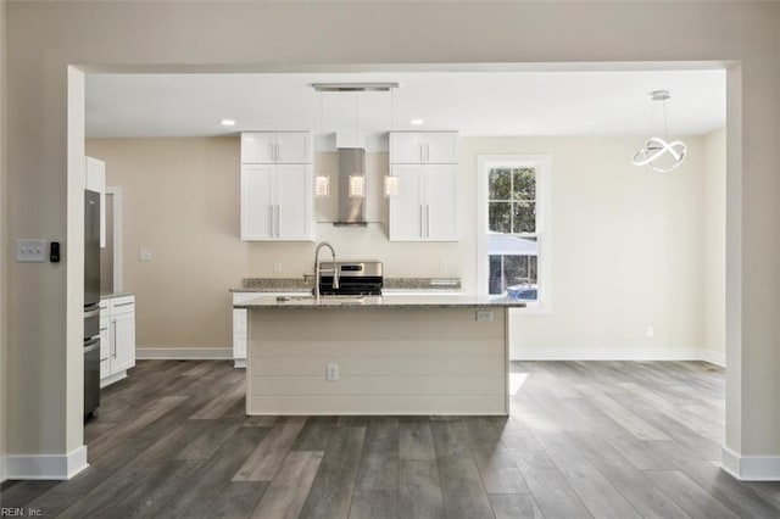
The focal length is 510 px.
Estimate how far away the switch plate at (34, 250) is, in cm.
286.7
